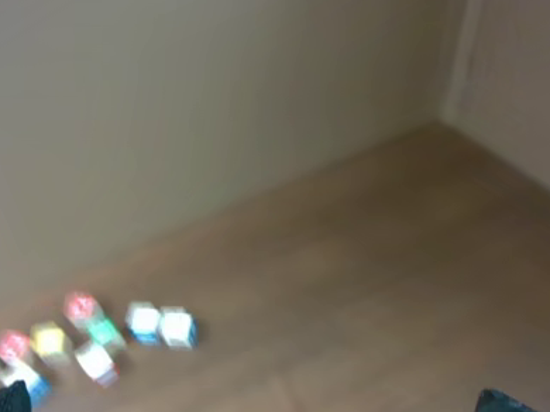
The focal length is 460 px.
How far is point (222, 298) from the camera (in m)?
0.613
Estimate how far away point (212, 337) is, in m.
0.574
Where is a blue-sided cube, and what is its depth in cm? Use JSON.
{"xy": [178, 323], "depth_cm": 55.8}
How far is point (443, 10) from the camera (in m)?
0.676
